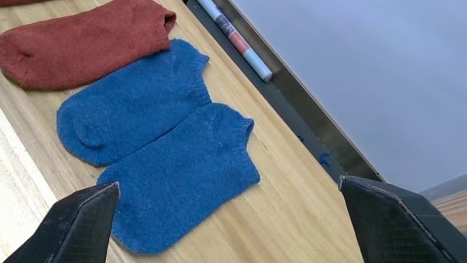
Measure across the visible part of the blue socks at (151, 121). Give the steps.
Physical size ≈ 17.6 cm
Opposite edges: (122, 69), (205, 217)
Size in pixels = √((205 − 122)² + (217 − 69)²) = 170 px
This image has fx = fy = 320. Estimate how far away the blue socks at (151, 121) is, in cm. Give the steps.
Depth = focal length × physical size / size in pixels = 320 × 17.6 / 170 = 33.1 cm
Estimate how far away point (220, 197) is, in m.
0.31
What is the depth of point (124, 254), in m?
0.26
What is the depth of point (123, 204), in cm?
27.3
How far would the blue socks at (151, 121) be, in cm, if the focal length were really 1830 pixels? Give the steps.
Depth = focal length × physical size / size in pixels = 1830 × 17.6 / 170 = 189.5 cm
